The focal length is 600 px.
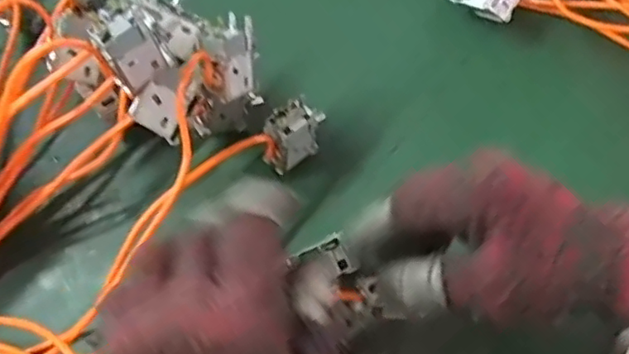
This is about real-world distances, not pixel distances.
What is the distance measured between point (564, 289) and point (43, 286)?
13.92 inches

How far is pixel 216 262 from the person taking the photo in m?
0.262

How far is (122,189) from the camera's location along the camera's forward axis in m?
0.479

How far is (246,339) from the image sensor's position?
9.20 inches

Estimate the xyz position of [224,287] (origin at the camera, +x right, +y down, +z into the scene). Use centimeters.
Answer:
(-3.8, 4.6, 25.0)

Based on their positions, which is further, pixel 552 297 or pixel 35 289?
pixel 35 289

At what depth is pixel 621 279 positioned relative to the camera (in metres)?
0.298

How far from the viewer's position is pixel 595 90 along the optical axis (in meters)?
0.534

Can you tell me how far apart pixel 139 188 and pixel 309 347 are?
0.865 ft

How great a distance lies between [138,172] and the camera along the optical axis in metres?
0.485

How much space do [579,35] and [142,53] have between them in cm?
36.7

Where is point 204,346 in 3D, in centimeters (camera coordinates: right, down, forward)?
(-4.2, 6.5, 22.8)

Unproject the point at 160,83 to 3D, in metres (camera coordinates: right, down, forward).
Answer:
(-0.105, -0.064, 0.408)

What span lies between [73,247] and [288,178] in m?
0.173

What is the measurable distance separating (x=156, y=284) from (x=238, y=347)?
55mm

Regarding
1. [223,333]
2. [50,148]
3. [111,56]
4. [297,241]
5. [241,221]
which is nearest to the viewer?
[223,333]

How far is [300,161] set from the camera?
464 mm

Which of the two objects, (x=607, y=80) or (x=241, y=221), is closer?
(x=241, y=221)

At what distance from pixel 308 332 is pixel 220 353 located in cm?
5.2

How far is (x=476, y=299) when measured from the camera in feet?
1.003

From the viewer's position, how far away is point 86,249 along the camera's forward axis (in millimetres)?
455

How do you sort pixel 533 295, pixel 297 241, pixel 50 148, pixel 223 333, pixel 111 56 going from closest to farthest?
pixel 223 333 < pixel 533 295 < pixel 111 56 < pixel 297 241 < pixel 50 148

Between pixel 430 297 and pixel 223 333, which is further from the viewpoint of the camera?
pixel 430 297
